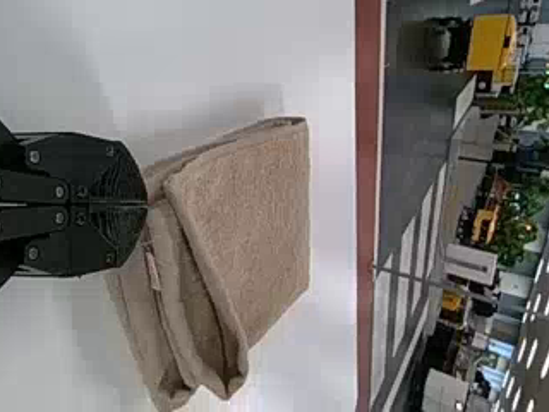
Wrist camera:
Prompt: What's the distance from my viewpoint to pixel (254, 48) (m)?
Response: 0.32m

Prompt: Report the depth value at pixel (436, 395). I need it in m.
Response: 7.20m

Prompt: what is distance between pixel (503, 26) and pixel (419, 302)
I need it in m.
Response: 4.29m

